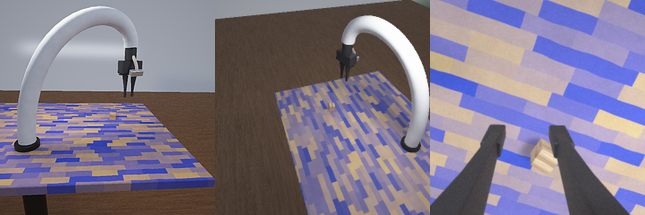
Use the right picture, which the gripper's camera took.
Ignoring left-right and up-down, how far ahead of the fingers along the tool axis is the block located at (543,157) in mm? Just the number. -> 114
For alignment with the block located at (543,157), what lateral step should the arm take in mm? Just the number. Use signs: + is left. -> -24
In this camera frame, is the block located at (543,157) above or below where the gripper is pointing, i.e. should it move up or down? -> down
